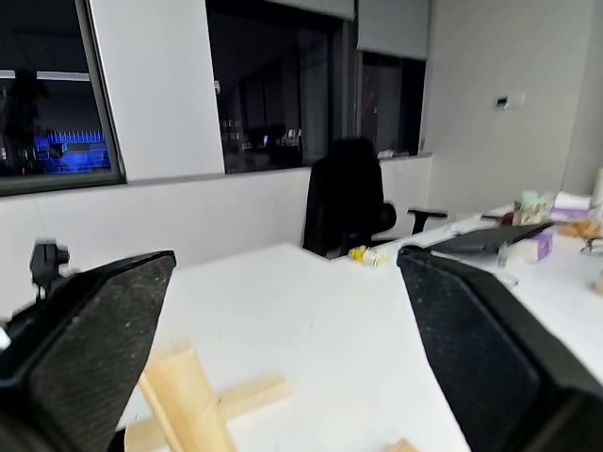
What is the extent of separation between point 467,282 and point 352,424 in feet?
1.213

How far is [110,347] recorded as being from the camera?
0.067m

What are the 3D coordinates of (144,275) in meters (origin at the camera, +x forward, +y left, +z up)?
(0.082, 0.043, -0.010)

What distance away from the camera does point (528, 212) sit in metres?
0.925

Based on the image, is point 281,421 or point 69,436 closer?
point 69,436

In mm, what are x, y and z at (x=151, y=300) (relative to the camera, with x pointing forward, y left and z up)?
(84, 42, -17)

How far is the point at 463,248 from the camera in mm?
825

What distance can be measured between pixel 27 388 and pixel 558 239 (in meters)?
1.277

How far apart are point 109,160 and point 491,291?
153.9 centimetres

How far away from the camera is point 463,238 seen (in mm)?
915

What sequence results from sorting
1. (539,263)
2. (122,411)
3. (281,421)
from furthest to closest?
(539,263) > (281,421) > (122,411)

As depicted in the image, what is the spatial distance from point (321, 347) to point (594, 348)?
0.447 m

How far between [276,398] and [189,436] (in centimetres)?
21.2

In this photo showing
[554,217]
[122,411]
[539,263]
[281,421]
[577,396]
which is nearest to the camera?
[577,396]

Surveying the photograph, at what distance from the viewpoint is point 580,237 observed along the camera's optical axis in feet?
2.994

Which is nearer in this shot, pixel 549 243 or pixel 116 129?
pixel 549 243

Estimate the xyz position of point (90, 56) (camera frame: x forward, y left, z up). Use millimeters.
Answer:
(1159, 827, 757)

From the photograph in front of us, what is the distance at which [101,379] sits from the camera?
0.063m

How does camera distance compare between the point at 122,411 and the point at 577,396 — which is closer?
the point at 577,396

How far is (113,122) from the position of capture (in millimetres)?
1191

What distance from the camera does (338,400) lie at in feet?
1.305

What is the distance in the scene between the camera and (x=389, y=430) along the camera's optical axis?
353 mm

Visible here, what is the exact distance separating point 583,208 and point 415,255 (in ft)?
4.544
